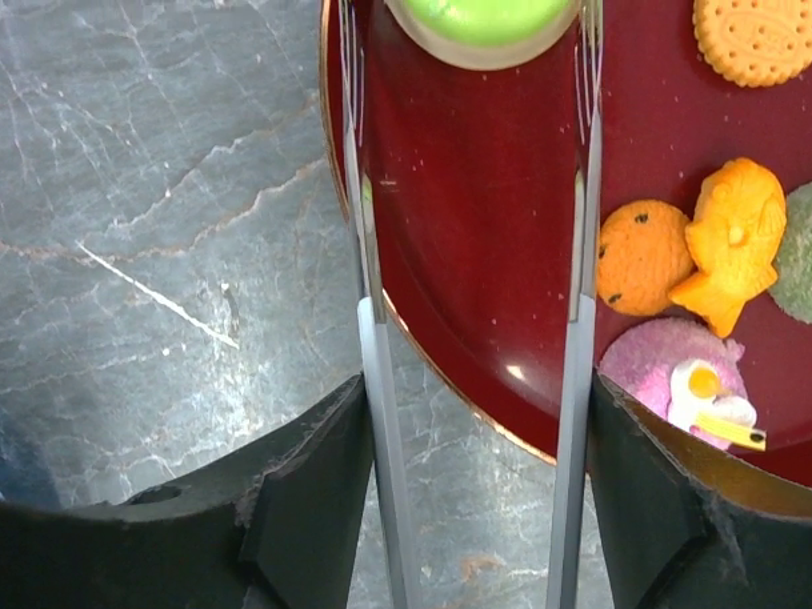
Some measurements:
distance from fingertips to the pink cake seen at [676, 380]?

About 8.3 cm

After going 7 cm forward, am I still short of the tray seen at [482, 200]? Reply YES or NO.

YES

